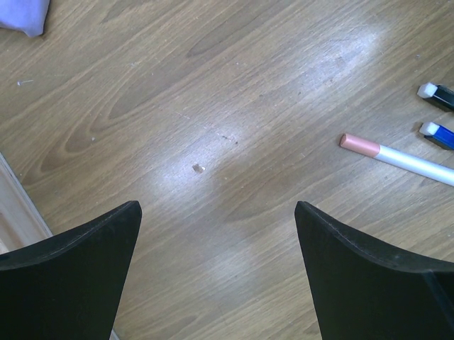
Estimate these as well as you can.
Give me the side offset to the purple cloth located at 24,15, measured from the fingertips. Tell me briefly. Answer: Maybe 0.17 meters to the left.
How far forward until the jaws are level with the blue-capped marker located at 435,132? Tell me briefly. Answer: Close to 0.09 meters.
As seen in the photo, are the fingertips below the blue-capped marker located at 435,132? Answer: Yes.
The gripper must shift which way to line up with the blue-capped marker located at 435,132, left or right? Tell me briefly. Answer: Right for the blue-capped marker located at 435,132.
